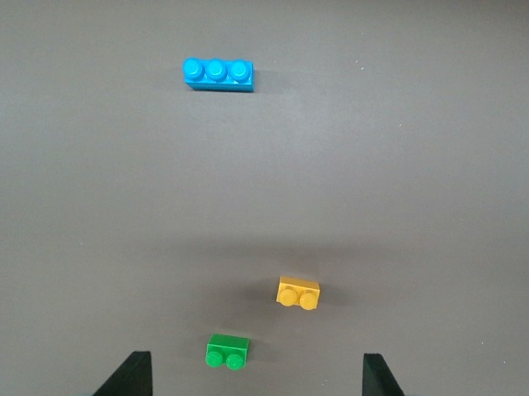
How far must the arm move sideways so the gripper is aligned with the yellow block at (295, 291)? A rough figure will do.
0.03 meters right

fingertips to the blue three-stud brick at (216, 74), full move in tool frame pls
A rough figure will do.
0.08 meters left, 0.24 meters up and 0.34 meters forward

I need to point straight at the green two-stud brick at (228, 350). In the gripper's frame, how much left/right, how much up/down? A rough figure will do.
0.07 meters left and 0.17 meters down

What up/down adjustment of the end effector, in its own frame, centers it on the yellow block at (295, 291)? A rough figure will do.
0.07 meters down

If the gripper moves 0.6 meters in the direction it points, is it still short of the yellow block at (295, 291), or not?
No

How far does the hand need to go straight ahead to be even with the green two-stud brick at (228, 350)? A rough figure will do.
About 0.38 meters

